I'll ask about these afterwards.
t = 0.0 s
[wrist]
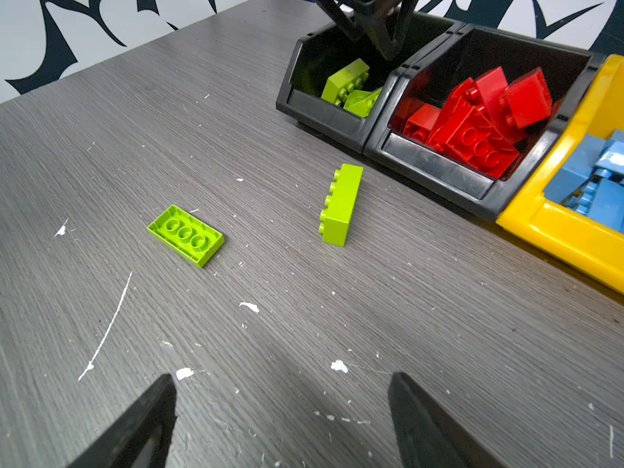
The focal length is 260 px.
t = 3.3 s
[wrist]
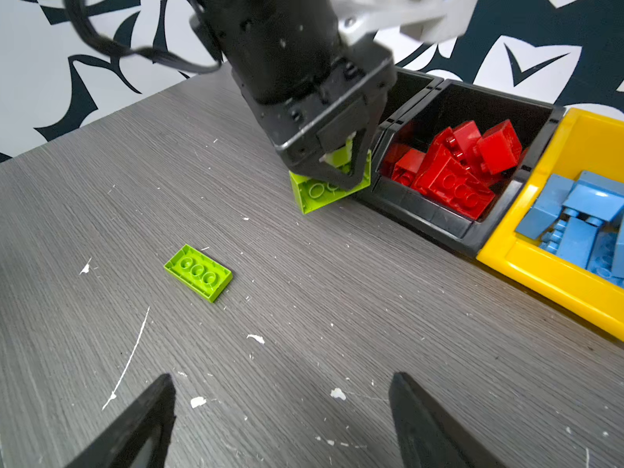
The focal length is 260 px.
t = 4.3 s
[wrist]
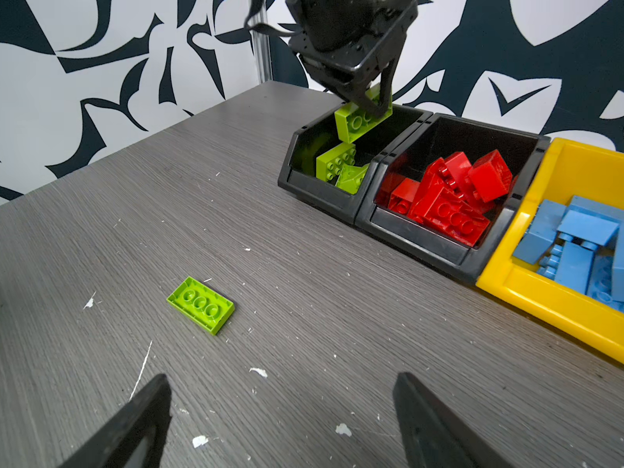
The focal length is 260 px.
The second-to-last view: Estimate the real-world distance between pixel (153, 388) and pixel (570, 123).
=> 37.8 cm
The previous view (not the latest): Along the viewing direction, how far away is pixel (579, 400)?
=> 20.5 cm
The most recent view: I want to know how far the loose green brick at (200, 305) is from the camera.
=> 25.3 cm
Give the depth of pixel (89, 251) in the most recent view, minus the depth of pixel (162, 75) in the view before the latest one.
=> -26.4 cm
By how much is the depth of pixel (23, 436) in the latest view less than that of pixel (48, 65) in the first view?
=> 24.4 cm
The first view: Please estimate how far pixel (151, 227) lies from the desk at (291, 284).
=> 13.6 cm
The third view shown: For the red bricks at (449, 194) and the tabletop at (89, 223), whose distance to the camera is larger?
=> The tabletop
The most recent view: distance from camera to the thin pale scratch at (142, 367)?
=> 22.0 cm
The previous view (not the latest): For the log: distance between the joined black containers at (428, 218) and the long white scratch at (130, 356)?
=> 29.1 cm
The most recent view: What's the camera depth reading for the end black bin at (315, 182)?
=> 32.8 cm
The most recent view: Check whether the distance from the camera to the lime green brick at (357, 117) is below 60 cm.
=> Yes
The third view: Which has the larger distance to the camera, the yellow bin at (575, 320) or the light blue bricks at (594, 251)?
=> The light blue bricks
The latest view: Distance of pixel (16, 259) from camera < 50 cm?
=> Yes
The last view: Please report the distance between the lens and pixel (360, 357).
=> 22.9 cm
